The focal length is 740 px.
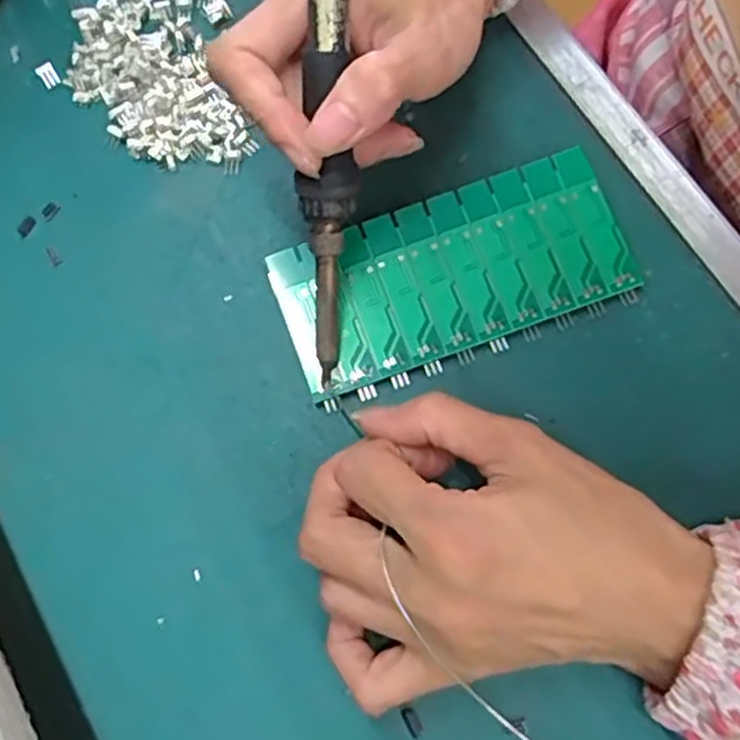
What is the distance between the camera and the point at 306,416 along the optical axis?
0.29 meters

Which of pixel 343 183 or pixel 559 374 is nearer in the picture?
pixel 343 183

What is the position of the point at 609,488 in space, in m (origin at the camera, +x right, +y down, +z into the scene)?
(0.074, 0.036, 0.233)

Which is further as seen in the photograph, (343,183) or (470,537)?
(343,183)

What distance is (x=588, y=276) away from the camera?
298 mm

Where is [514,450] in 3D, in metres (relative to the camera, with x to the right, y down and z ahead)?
(0.046, 0.026, 0.240)

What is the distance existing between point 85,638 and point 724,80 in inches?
13.62

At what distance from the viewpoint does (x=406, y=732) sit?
26.1cm

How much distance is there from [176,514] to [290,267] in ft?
0.35

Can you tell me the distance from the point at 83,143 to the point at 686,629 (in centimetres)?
30.5

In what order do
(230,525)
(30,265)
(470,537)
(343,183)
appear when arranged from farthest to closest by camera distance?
(30,265), (230,525), (343,183), (470,537)

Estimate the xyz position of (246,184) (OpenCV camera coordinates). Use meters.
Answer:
(-0.055, -0.082, 0.323)

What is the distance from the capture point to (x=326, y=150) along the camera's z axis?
0.771ft

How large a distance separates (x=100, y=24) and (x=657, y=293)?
280mm

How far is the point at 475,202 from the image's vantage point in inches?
11.91

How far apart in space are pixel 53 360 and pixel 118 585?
0.10 metres

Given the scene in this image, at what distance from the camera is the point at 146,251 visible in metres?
0.32

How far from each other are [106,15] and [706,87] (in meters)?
0.28

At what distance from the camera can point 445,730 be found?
261mm

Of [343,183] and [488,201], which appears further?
[488,201]

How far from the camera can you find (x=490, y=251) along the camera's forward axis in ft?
0.98

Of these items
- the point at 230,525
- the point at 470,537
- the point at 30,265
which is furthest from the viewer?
the point at 30,265

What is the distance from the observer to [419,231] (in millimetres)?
301
